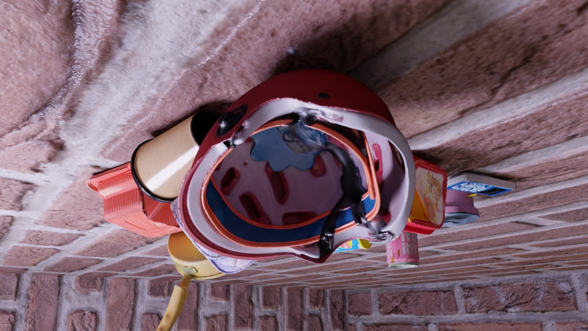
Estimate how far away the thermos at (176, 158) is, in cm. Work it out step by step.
Opposite edges: (201, 111), (155, 200)
Physical size across the view ~ 13.0 cm
Size in the image = sqrt((201 - 155)**2 + (200 - 111)**2) = 100 px
Focal length ~ 470 px
Distance = focal length * physical size / size in the image = 470 * 13.0 / 100 = 61.1 cm
